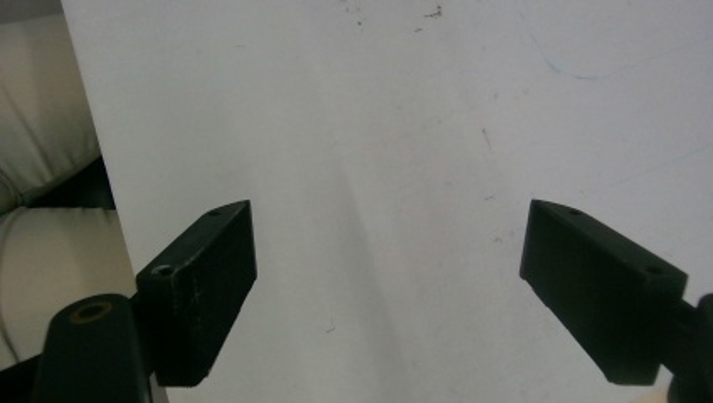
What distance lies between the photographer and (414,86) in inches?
9.66

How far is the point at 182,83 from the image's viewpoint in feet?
0.79

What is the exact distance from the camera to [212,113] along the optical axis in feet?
0.78

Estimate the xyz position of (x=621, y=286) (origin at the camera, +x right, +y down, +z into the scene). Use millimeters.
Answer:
(51, 16, 69)

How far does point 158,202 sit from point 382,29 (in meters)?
0.19

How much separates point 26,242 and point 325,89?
335 mm

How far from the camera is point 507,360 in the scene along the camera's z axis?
0.712 ft

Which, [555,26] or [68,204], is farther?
[68,204]

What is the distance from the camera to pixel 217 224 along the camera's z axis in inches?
3.28

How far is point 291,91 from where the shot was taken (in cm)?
24.1

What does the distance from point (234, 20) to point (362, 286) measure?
197mm

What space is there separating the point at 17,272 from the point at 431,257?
371 millimetres

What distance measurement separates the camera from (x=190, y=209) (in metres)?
0.23

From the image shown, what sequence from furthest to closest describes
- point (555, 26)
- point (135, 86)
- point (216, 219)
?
point (555, 26)
point (135, 86)
point (216, 219)

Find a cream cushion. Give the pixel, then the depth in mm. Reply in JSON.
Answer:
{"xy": [34, 160], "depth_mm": 400}

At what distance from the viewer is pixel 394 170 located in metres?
0.23

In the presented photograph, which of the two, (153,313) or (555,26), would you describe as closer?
(153,313)

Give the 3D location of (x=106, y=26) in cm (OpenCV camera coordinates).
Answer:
(-16.8, -11.8, 24.5)
